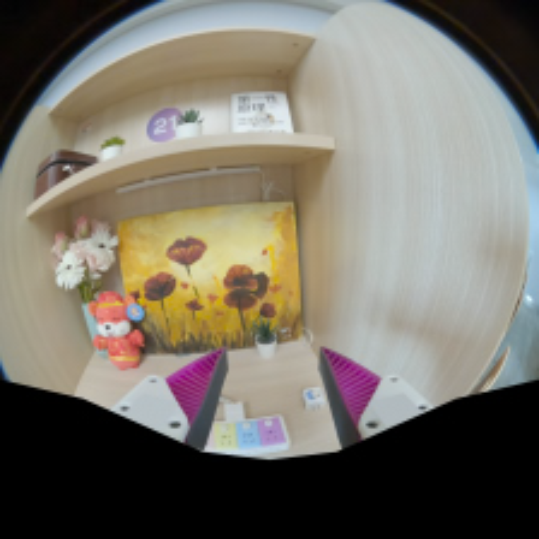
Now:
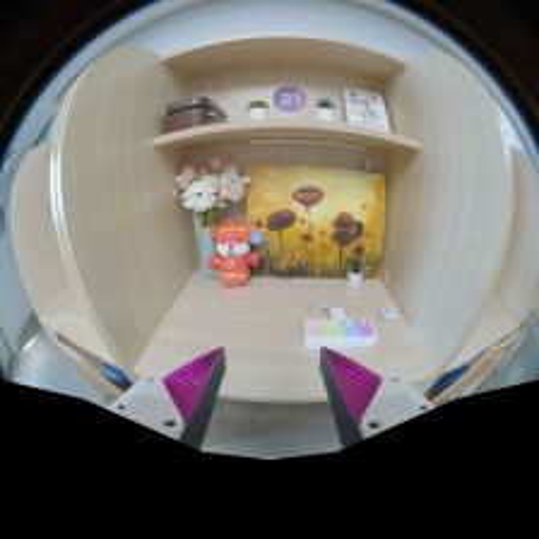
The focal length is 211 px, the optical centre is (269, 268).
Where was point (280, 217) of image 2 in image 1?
[158, 284]
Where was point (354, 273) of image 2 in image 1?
[264, 342]
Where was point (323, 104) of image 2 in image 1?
[187, 118]
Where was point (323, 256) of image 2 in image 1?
[220, 325]
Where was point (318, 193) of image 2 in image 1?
[199, 245]
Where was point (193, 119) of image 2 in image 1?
[49, 180]
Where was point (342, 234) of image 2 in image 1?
[240, 294]
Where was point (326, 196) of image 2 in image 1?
[209, 247]
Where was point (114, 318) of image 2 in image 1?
out of view
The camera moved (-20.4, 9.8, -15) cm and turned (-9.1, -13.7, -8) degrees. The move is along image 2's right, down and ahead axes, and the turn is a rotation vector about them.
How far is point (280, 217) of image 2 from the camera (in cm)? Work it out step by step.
Same point in image 1: (158, 284)
Lens distortion: too large to triangulate
Depth ≈ 71.0 cm
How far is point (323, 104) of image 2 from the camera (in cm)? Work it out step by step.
Same point in image 1: (187, 118)
Lens distortion: too large to triangulate
Depth ≈ 44.2 cm
